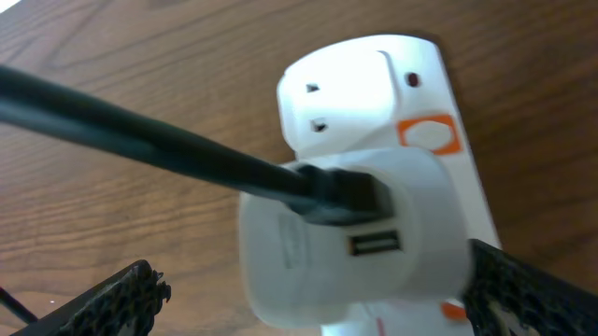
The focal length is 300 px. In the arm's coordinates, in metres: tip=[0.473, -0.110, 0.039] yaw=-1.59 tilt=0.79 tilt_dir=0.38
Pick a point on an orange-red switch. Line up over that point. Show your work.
Orange-red switch: at (429, 133)
Spot straight below the gripper: (295, 277)
Gap right in the picture ≈ 0.044 m
Gap up in the picture ≈ 0.051 m
Picture right, in the arm's axes = (cos(yaw), sin(yaw)) = (cos(-1.59), sin(-1.59)) = (-0.019, -1.000)
Picture up, in the arm's axes = (-sin(yaw), cos(yaw)) = (1.000, -0.019)
Move = gap right × picture right + gap up × picture up = 0.044 × (-0.019, -1.000) + 0.051 × (1.000, -0.019) = (0.050, -0.045) m
Goal = tip + move = (0.473, -0.110) + (0.050, -0.045) = (0.523, -0.155) m
Length of the move = √(0.050² + (-0.045)²) = 0.067 m
Lined up before the move (within 0.02 m)? 0.067 ≥ 0.02, so no
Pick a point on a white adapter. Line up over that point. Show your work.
White adapter: at (326, 247)
Spot straight below the gripper: (295, 277)
Gap right in the picture ≈ 0.013 m
Gap up in the picture ≈ 0.009 m
Picture right, in the arm's axes = (cos(yaw), sin(yaw)) = (cos(-1.59), sin(-1.59)) = (-0.019, -1.000)
Picture up, in the arm's axes = (-sin(yaw), cos(yaw)) = (1.000, -0.019)
Move = gap right × picture right + gap up × picture up = 0.013 × (-0.019, -1.000) + 0.009 × (1.000, -0.019) = (0.009, -0.013) m
Goal = tip + move = (0.473, -0.110) + (0.009, -0.013) = (0.482, -0.123) m
Length of the move = √(0.009² + (-0.013)²) = 0.016 m
Lined up before the move (within 0.02 m)? 0.016 < 0.02, so yes
